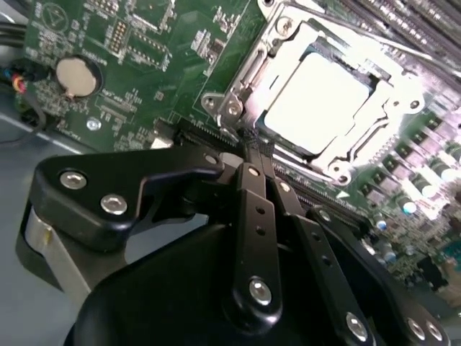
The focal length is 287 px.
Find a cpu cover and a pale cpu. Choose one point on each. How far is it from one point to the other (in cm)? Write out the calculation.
Cpu cover: at (303, 122), depth ~ 15.1 cm
Pale cpu: at (316, 101), depth ~ 14.4 cm
Difference across the image ~ 1.1 cm
Depth difference = 15.1 - 14.4 = 0.7 cm
Straight-line distance = sqrt(difference across the image**2 + depth difference**2) = sqrt(1.1**2 + 0.7**2) = 1.3 cm
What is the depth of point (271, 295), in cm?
6.4
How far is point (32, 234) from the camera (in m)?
0.08
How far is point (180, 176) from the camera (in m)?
0.10
